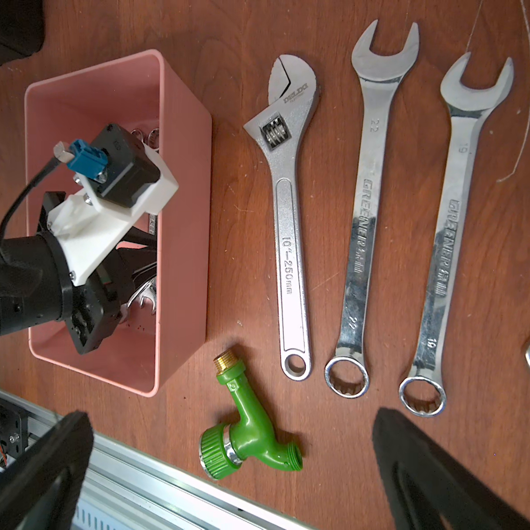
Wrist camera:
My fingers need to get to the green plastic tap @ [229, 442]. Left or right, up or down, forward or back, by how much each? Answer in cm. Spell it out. left one centimetre, down sixteen centimetres, forward ten centimetres
